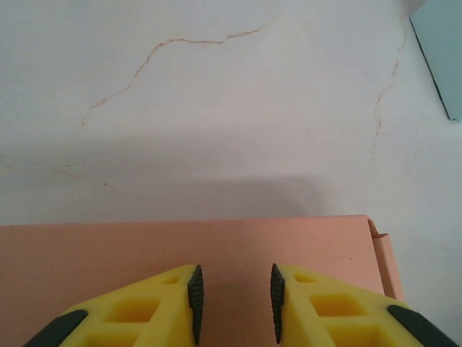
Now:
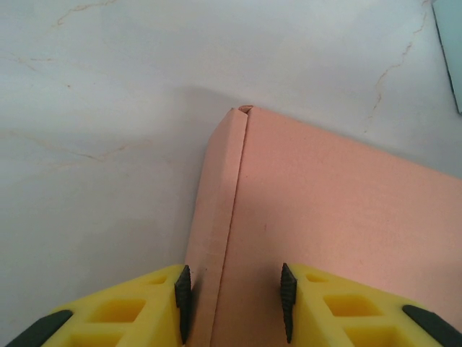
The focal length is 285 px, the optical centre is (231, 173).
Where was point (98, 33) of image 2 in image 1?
[119, 125]
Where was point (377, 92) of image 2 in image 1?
[377, 117]
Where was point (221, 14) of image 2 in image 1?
[225, 77]
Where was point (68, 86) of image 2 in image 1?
[104, 186]
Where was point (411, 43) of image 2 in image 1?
[398, 60]
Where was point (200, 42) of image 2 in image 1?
[212, 110]
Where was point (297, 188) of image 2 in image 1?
[341, 258]
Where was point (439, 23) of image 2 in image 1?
[418, 35]
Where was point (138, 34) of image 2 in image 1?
[155, 116]
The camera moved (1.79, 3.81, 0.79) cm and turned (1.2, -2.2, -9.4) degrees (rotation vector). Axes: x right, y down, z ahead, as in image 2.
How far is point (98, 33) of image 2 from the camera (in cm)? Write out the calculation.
Match in image 1: (119, 125)
Lens distortion: small
Corrected for the turn = (119, 125) rotated by (-1.2, 2.2, 9.4) degrees = (140, 115)
Shift in y = 115 - 33 = 82 px
Pixels from centre = 115 - 173 = -58 px
Depth = (focal length × move down - pixels from centre × move ahead) / shift = (285 × 3.81 - (-58) × 0.79) / 82 = (1085.85 - (-45.82)) / 82 = 1131.67 / 82 = 13.8 cm
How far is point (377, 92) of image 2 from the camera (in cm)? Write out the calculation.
Match in image 1: (377, 117)
Lens distortion: small
Corrected for the turn = (377, 117) rotated by (-1.2, 2.2, 9.4) degrees = (397, 148)
Shift in y = 148 - 92 = 56 px
Pixels from centre = 148 - 173 = -25 px
Depth = (focal length × move down - pixels from centre × move ahead) / shift = (285 × 3.81 - (-25) × 0.79) / 56 = (1085.85 - (-19.75)) / 56 = 1105.6 / 56 = 19.7 cm
